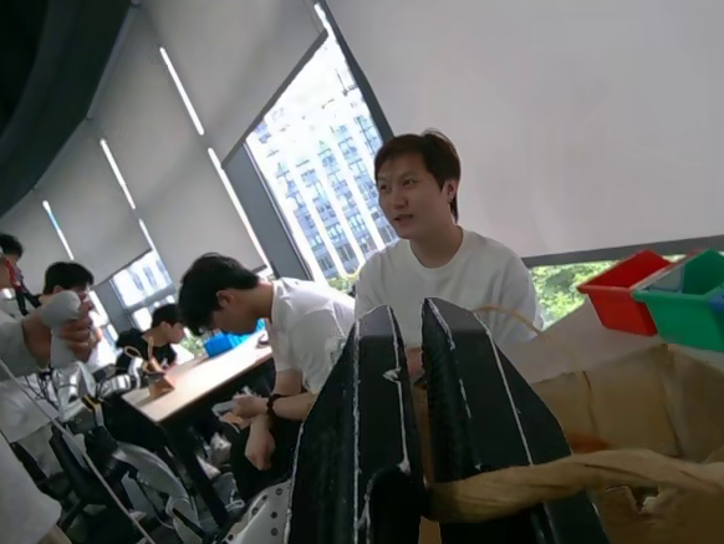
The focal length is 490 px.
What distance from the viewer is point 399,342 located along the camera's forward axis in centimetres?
8.1

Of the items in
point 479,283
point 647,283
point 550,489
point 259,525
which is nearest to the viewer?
point 550,489

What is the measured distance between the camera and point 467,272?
99.1 cm

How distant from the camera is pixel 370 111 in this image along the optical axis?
152.2cm

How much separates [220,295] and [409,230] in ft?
2.124

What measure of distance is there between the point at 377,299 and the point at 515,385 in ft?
3.365

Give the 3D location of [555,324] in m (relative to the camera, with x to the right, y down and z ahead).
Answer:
(0.330, 0.089, 0.838)

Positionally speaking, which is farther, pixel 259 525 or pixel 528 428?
pixel 259 525

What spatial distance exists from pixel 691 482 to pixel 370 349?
4.5cm

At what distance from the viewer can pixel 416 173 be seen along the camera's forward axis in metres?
0.909

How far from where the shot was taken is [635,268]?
0.764m

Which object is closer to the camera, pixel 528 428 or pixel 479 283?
pixel 528 428

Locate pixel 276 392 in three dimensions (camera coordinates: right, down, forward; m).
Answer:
(-0.260, 0.369, 1.502)

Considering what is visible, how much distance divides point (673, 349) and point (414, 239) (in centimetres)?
75.8

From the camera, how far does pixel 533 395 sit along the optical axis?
0.070 meters

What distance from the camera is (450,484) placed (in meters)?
0.062

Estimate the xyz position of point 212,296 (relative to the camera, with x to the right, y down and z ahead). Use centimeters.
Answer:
(-41.5, 6.9, 135.7)

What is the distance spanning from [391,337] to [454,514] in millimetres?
28

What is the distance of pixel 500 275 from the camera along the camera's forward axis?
38.19 inches

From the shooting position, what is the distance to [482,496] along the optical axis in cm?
5.8

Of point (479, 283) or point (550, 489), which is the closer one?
point (550, 489)

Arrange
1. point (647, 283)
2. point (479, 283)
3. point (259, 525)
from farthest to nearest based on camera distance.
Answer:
point (479, 283) > point (647, 283) > point (259, 525)
